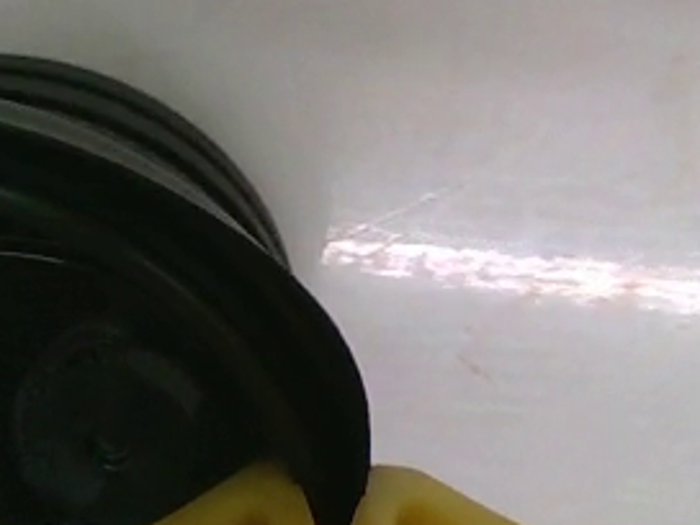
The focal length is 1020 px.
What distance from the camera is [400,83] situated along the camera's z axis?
0.522ft

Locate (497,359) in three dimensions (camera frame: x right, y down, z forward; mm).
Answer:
(26, 16, 179)

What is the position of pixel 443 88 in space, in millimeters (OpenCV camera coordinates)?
(15, -28, 159)

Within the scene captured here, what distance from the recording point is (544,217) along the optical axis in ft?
0.553

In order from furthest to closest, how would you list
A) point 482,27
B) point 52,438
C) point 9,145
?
point 482,27 > point 52,438 > point 9,145

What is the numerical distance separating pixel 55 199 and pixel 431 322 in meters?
0.106

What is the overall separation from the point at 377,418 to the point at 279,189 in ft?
0.152

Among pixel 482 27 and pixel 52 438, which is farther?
pixel 482 27

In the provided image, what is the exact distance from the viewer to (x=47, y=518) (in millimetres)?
101

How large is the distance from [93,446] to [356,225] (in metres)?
0.078

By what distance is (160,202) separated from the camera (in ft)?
0.264

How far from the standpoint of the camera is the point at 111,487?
3.93 inches

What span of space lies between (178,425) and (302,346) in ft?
0.062

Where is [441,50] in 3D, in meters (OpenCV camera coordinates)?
(0.014, -0.033, 0.157)

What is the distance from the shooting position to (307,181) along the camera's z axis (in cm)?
16.6

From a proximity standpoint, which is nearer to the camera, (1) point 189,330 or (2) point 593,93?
(1) point 189,330

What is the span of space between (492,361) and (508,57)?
0.054 metres

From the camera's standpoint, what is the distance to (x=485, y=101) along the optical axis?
0.526ft

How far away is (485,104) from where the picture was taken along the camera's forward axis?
16.1 cm

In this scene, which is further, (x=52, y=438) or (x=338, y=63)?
(x=338, y=63)

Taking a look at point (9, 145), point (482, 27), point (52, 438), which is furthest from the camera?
point (482, 27)

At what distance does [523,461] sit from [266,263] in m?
0.115

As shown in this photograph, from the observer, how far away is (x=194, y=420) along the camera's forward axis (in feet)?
0.322
